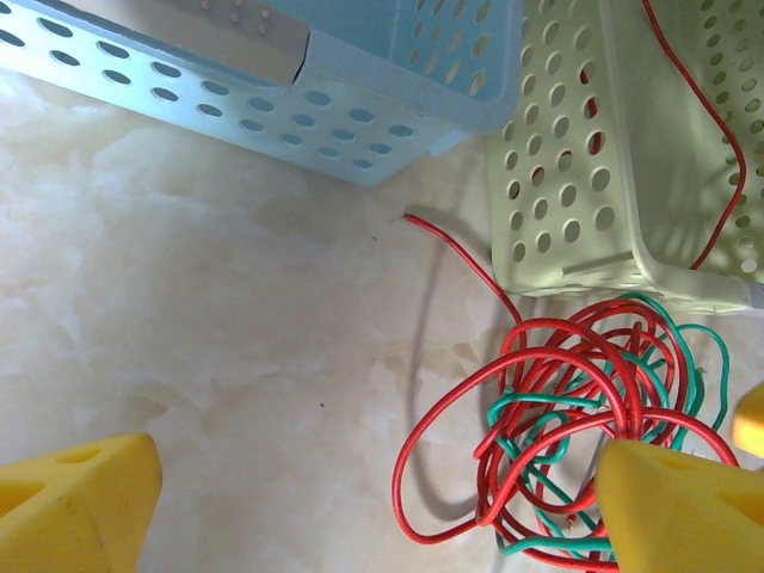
Q1. How much up or down, in tool terms, separates the jaws' aim from the pale yellow perforated plastic basket at (618, 217), in centimetres?
A1. up: 2.5

Q2. Tell me which way, left or right, the TCP should go for the pale yellow perforated plastic basket at (618, 217).
A2. right

Q3. How far away from the fingertips is the blue basket at (390, 82), in centimetres? Number only.
A3. 9.3

Q4. Along the approach axis only, how far from the fingertips to the pale yellow perforated plastic basket at (618, 217), in centimetres? Number only.
A4. 8.3

